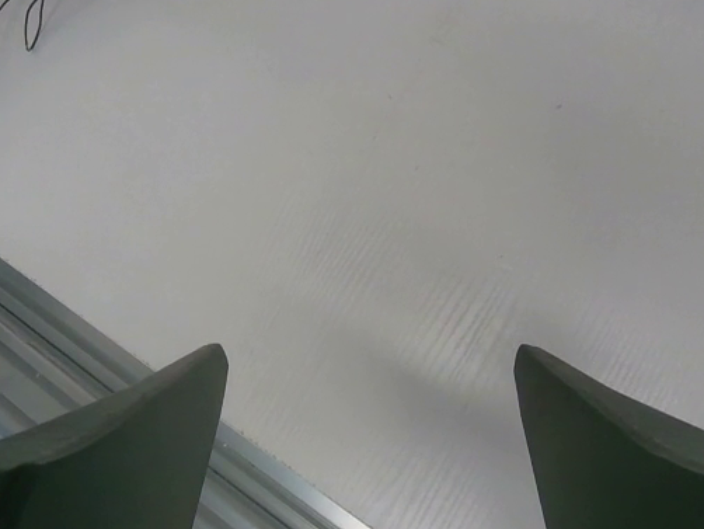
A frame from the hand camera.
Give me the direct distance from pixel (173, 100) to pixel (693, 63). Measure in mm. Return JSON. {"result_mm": 321}
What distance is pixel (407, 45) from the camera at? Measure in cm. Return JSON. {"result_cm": 34.3}
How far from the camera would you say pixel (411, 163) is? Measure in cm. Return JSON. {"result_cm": 32.8}
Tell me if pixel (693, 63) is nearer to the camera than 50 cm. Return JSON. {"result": true}
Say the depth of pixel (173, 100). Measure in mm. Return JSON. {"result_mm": 389}
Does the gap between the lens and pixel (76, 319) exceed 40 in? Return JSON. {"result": false}
